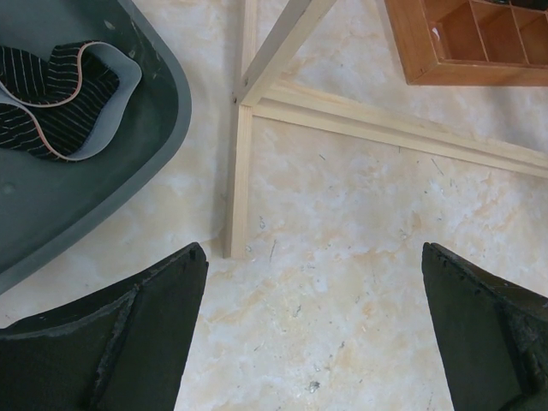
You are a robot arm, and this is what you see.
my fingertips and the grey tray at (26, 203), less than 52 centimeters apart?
Yes

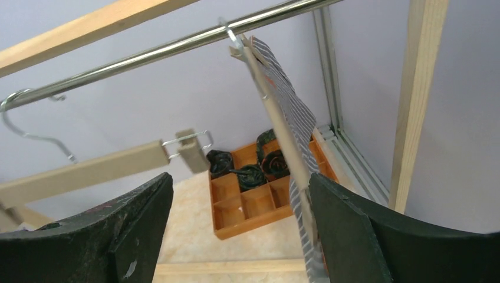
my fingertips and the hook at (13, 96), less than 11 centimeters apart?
No

